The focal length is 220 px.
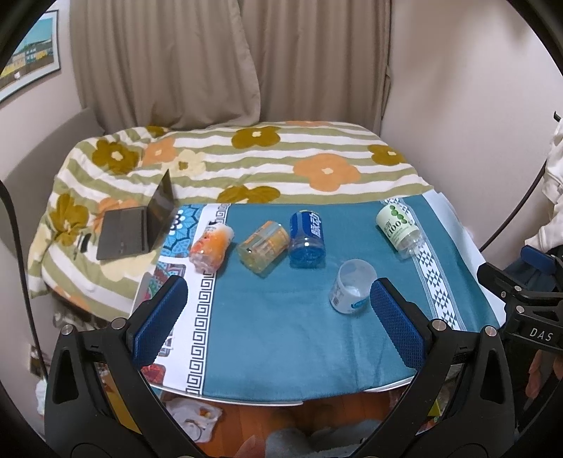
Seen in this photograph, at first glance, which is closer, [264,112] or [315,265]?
[315,265]

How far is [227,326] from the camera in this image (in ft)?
1.00

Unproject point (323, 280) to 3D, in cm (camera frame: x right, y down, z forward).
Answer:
(7.8, 11.4, 36.5)

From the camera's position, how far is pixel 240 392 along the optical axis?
0.744 ft

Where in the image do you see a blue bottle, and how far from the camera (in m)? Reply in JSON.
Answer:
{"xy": [307, 234], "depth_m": 0.360}

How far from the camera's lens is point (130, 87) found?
101.5 cm

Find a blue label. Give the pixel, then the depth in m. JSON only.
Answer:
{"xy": [358, 304], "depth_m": 0.286}

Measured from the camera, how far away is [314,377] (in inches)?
9.64

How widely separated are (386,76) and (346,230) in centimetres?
132.5

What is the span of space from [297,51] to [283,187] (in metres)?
0.98

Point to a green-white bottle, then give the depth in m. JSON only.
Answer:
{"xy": [398, 227], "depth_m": 0.381}

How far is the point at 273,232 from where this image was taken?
14.64 inches

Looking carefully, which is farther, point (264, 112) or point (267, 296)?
point (264, 112)

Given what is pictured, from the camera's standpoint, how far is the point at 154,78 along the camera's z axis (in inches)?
40.78

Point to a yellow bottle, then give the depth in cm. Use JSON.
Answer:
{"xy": [264, 247], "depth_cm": 35.3}

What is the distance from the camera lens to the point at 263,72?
1190 mm

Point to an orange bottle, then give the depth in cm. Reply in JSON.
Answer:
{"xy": [211, 247], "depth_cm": 35.3}

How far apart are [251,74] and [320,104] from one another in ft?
1.84

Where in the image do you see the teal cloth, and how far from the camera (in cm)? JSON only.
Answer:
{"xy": [282, 335], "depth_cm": 29.7}

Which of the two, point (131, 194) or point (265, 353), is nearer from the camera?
point (265, 353)

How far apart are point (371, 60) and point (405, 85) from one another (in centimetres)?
32.4

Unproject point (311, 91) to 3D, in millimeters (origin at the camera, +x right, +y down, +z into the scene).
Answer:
(219, -854, 1303)

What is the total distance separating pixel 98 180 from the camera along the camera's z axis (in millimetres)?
790
